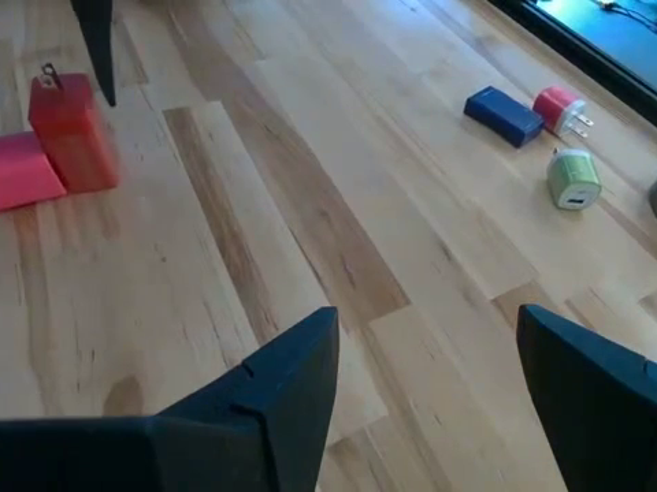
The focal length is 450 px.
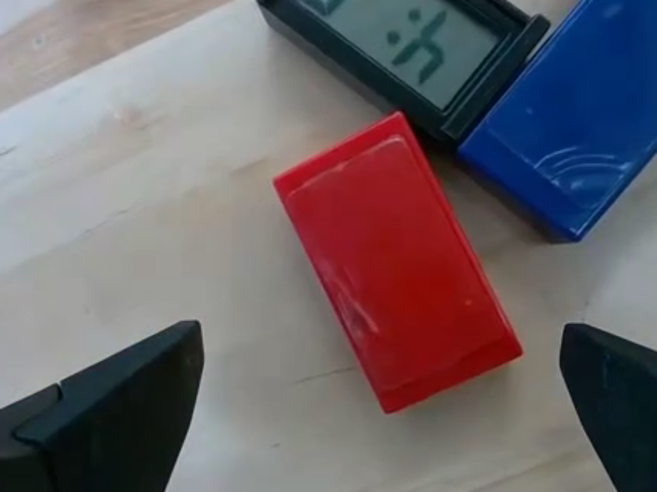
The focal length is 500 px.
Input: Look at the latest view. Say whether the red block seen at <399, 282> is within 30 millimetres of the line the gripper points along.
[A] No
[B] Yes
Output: B
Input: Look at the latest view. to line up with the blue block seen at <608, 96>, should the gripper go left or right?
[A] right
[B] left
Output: A
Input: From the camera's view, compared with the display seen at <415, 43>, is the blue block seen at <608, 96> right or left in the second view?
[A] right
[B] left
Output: A
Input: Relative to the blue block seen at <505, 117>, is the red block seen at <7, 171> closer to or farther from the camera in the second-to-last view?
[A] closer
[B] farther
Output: A
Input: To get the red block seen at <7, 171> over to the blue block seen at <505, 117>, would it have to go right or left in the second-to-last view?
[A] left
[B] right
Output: B
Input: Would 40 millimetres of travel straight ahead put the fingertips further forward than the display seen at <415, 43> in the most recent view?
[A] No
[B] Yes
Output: B
